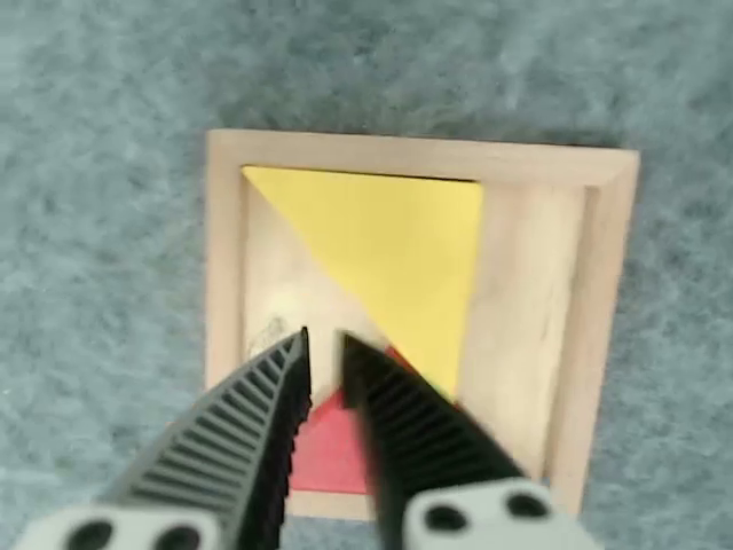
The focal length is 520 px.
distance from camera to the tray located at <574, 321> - 15.1 cm.
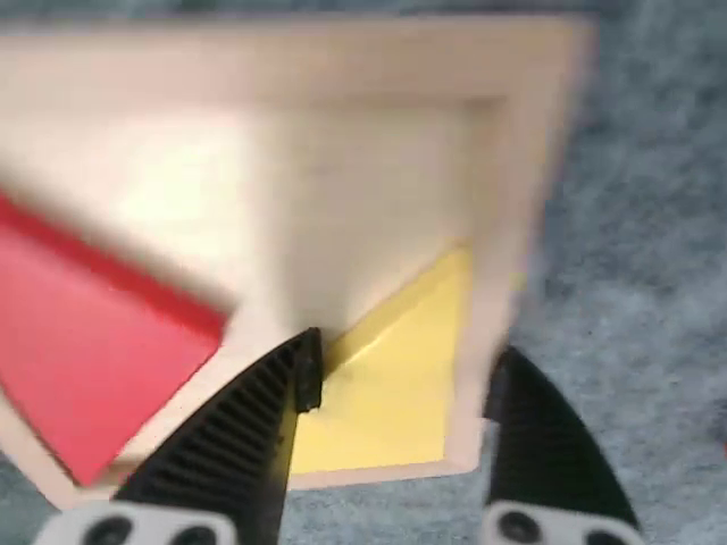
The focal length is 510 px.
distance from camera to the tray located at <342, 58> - 7.8 cm.
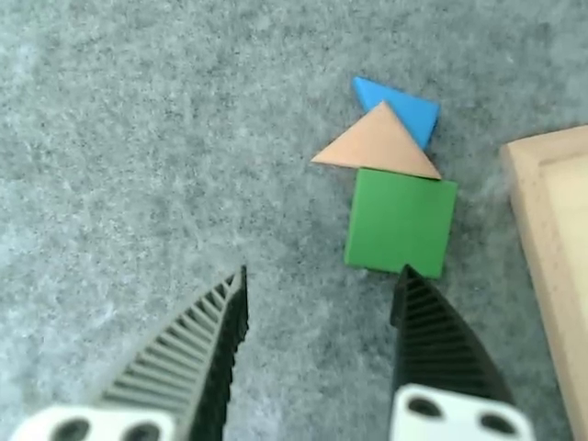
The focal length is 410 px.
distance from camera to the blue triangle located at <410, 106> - 14.2 cm.
